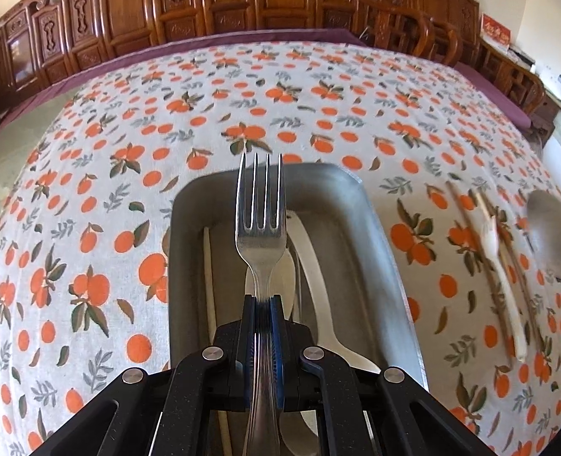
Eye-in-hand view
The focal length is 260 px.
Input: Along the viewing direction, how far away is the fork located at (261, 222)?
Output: Roughly 5.5 in.
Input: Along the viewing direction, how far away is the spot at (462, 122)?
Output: Roughly 13.2 in.
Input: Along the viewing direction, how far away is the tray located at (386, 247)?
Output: Roughly 5.4 in.
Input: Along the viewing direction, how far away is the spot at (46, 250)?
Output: Roughly 7.2 in.
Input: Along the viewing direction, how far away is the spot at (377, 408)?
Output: Roughly 2.4 in.
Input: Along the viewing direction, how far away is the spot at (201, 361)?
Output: Roughly 2.8 in.
